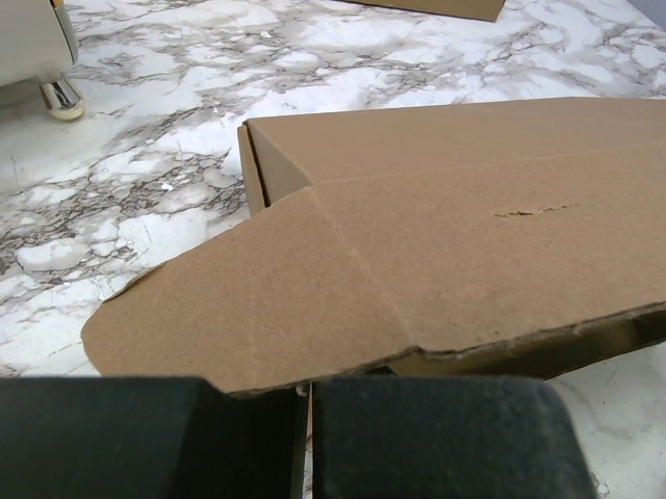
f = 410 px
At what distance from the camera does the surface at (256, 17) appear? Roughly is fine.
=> Around 0.41 meters.
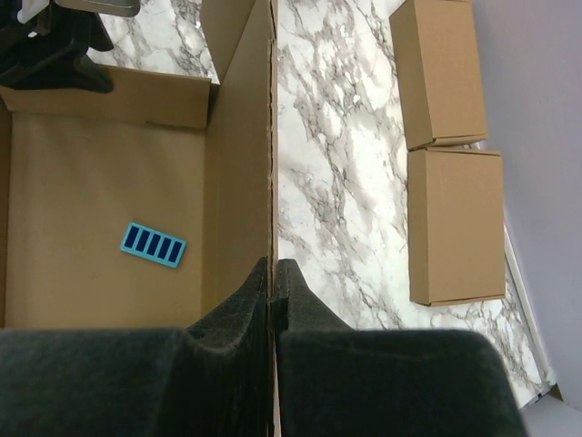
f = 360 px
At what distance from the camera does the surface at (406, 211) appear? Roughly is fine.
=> Around 0.48 meters.
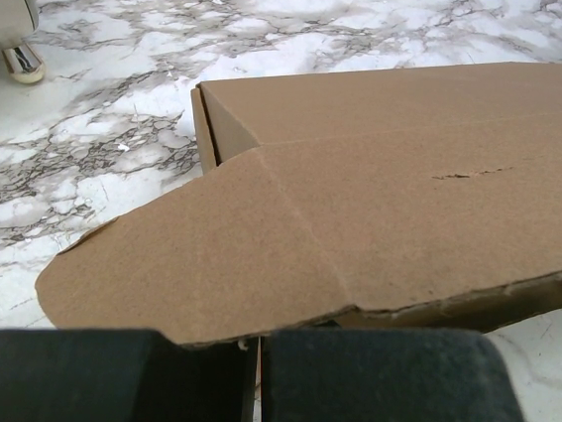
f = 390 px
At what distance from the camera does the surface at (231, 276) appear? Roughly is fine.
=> Around 0.07 meters.
